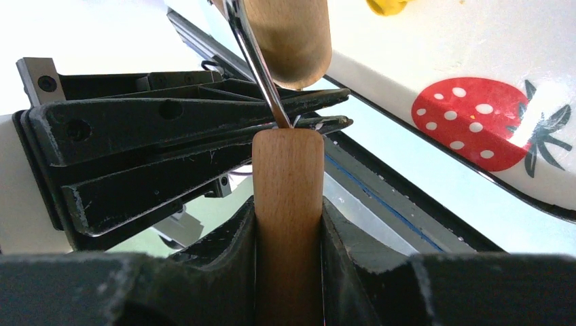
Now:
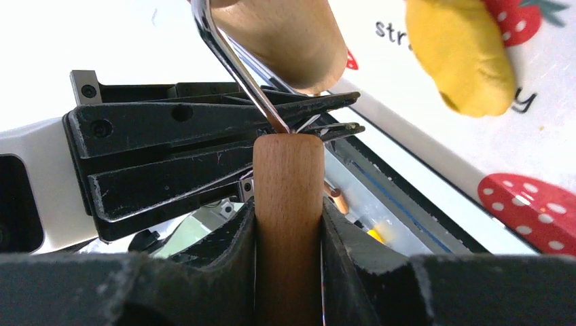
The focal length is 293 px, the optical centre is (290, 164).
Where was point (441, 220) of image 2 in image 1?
[386, 177]
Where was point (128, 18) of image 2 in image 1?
out of view
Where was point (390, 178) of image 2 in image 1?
[335, 143]
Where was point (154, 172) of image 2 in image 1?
moved
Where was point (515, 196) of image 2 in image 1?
[448, 111]
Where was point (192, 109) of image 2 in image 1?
moved
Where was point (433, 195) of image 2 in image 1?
[376, 148]
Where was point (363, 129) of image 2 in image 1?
moved
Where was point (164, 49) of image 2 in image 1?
[96, 26]
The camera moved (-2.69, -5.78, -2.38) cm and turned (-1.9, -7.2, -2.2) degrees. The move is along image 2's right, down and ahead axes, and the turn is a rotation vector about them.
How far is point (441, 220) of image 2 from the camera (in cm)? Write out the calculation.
In image 1: (386, 177)
Lens distortion: small
With the camera's turn undone = (386, 177) rotated by (1.9, 7.2, 2.2) degrees = (428, 172)
Disparity in y = 172 - 220 = -48 px
Pixels from centre = 172 - 164 = 8 px
Depth = (focal length × move down - pixels from centre × move ahead) / disparity = (293 × (-5.78) - 8 × (-2.38)) / (-48) = (-1693.54 - (-19.04)) / (-48) = -1674.5 / (-48) = 34.9 cm
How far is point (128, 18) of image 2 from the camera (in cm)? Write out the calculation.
In image 1: out of view, so can't triangulate
Depth by eye ≈ 57.3 cm
